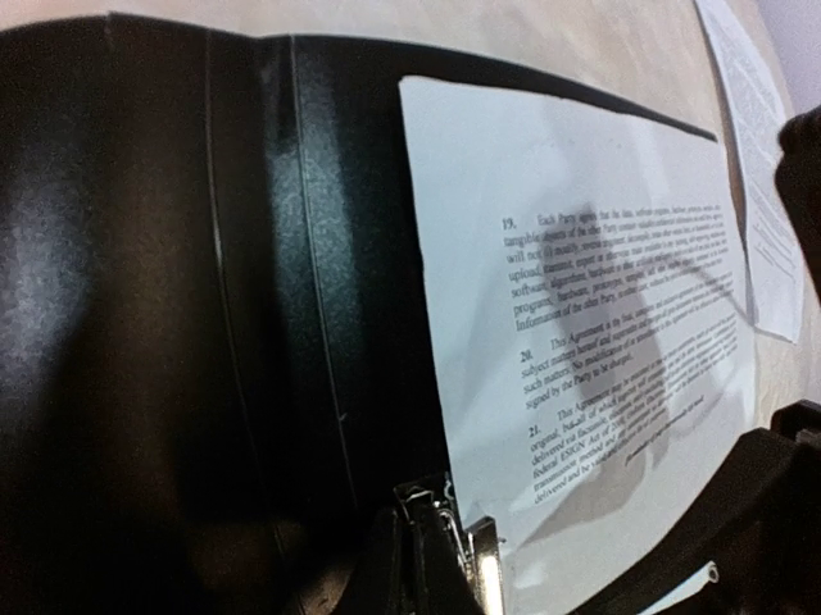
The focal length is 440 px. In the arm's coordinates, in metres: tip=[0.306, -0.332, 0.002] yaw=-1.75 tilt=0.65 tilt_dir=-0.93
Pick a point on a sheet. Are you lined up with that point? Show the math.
Sheet: pixel (592, 333)
Where the gripper would land if lowered straight down: (408, 526)
Error right in the image ≈ 0.068 m
Error up in the image ≈ 0.044 m
Image right, in the arm's axes = (cos(yaw), sin(yaw)) = (cos(-1.75), sin(-1.75)) = (-0.178, -0.984)
Image up, in the arm's axes = (-sin(yaw), cos(yaw)) = (0.984, -0.178)
Move = error right · image right + error up · image up = 0.068 · (-0.178, -0.984) + 0.044 · (0.984, -0.178) = (0.031, -0.075) m
Goal = tip + move = (0.306, -0.332) + (0.031, -0.075) = (0.337, -0.407) m
Distance to move = √(0.031² + (-0.075)²) = 0.081 m
Lined up (within 0.02 m)? 0.081 ≥ 0.02, so no
